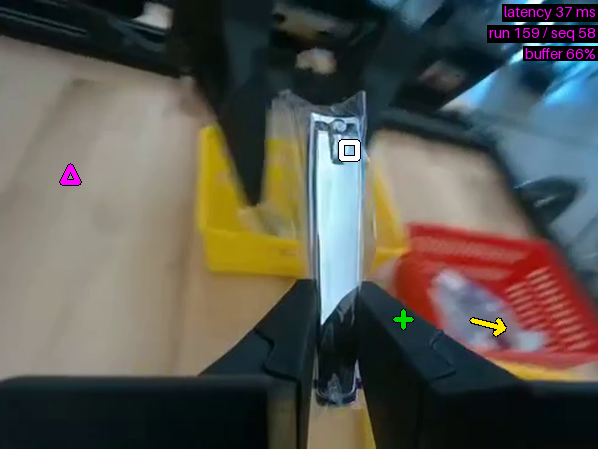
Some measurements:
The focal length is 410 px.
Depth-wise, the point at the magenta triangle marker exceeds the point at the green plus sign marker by 239 mm.
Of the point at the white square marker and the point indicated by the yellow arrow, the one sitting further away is the point indicated by the yellow arrow.
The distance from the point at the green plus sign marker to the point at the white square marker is 43 mm.
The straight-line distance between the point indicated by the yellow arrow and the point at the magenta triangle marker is 369 mm.
